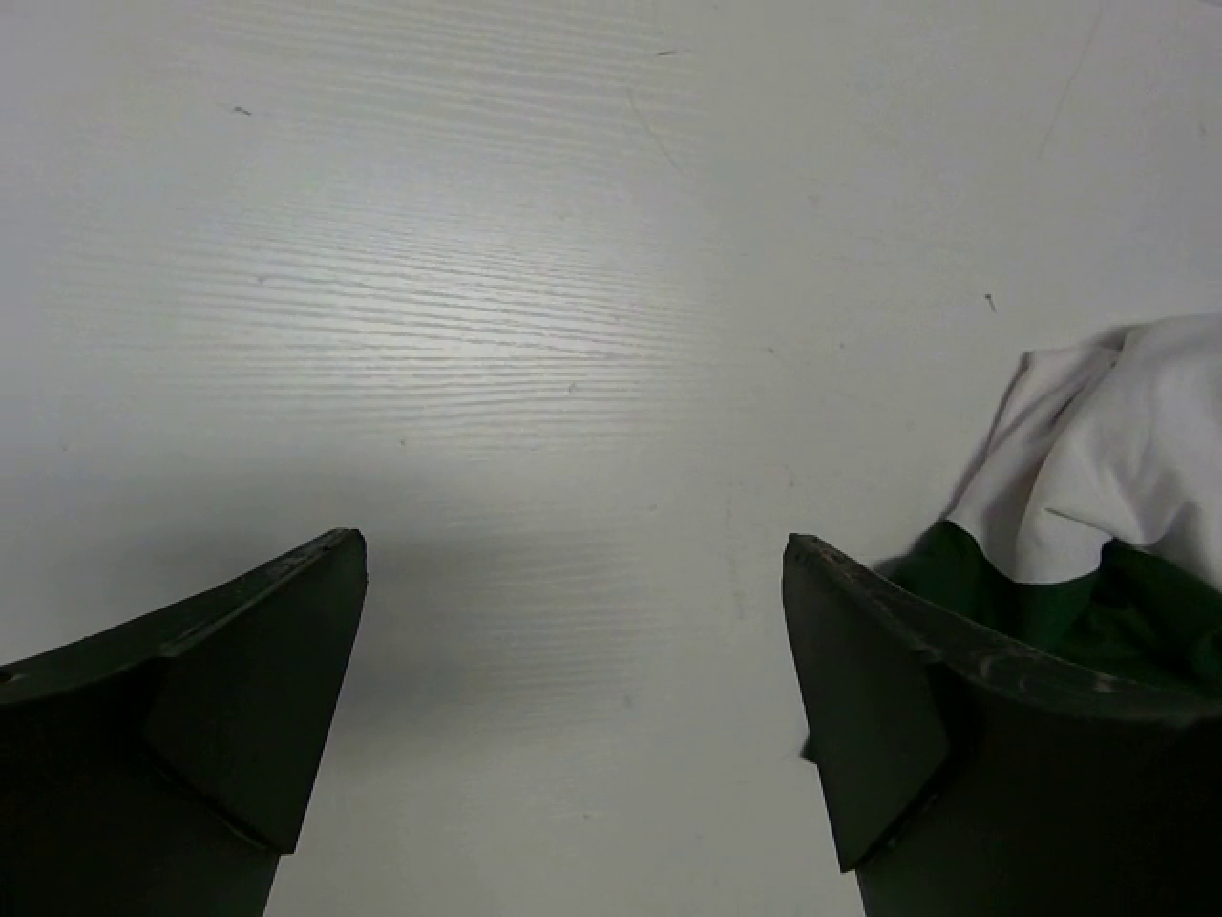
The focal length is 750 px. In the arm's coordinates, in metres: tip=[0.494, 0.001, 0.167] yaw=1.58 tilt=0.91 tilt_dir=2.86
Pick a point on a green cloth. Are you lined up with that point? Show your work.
Green cloth: at (1138, 619)
Going straight down, the gripper lands at: (453, 499)
Error right in the picture ≈ 0.306 m
Error up in the picture ≈ -0.060 m
Picture right, in the arm's axes = (cos(yaw), sin(yaw)) = (cos(1.58), sin(1.58)) = (-0.009, 1.000)
Picture up, in the arm's axes = (-sin(yaw), cos(yaw)) = (-1.000, -0.009)
Move = error right × picture right + error up × picture up = 0.306 × (-0.009, 1.000) + (-0.060) × (-1.000, -0.009) = (0.057, 0.307) m
Goal = tip + move = (0.494, 0.001) + (0.057, 0.307) = (0.551, 0.308) m
Distance to move = √(0.057² + 0.307²) = 0.312 m
Lined up (within 0.02 m)? 0.312 ≥ 0.02, so no
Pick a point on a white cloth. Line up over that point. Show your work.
White cloth: at (1104, 444)
Going straight down, the gripper lands at: (453, 499)
Error right in the picture ≈ 0.283 m
Error up in the picture ≈ 0.021 m
Picture right, in the arm's axes = (cos(yaw), sin(yaw)) = (cos(1.58), sin(1.58)) = (-0.009, 1.000)
Picture up, in the arm's axes = (-sin(yaw), cos(yaw)) = (-1.000, -0.009)
Move = error right × picture right + error up × picture up = 0.283 × (-0.009, 1.000) + 0.021 × (-1.000, -0.009) = (-0.024, 0.283) m
Goal = tip + move = (0.494, 0.001) + (-0.024, 0.283) = (0.470, 0.284) m
Distance to move = √((-0.024)² + 0.283²) = 0.284 m
Lined up before the move (within 0.02 m)? 0.284 ≥ 0.02, so no
